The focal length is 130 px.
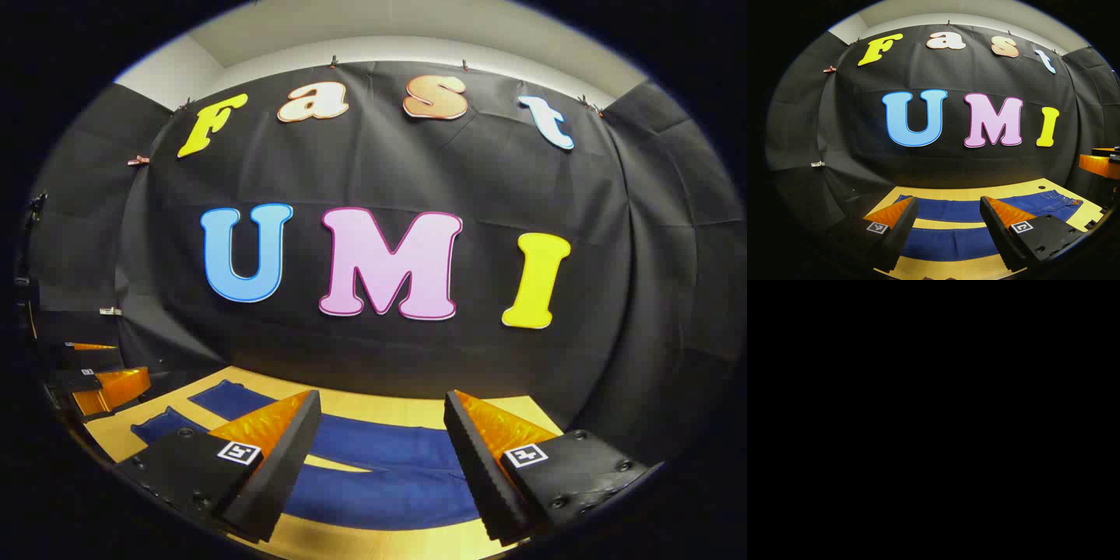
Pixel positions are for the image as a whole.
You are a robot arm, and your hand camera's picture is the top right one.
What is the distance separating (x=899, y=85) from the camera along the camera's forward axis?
0.551 metres

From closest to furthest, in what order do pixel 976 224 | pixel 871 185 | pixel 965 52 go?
pixel 976 224
pixel 965 52
pixel 871 185

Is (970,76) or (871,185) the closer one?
(970,76)

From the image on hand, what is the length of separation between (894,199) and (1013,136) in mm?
752

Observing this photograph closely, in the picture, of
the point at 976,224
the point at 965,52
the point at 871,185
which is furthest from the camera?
the point at 871,185

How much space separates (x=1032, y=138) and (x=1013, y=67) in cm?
49.7

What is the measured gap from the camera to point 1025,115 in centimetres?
53.1

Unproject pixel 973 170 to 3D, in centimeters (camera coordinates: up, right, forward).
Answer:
(-18.5, 21.3, 62.4)

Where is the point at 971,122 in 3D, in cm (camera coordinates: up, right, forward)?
(9.4, 17.9, 56.2)

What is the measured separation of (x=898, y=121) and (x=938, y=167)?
33.4cm

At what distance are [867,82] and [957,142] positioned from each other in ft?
2.029

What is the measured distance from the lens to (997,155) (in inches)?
23.34

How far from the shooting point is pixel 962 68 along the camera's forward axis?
515 mm

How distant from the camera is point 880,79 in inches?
21.60

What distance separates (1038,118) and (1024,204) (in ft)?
1.824

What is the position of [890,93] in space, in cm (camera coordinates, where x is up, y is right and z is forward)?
(26.1, -21.9, 55.9)

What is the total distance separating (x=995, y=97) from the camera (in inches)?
20.87

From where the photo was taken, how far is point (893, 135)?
600 millimetres

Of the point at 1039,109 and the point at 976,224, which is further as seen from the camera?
the point at 1039,109

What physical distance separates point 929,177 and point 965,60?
73.6 centimetres

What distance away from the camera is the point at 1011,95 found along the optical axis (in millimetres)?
519

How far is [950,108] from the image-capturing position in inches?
21.97
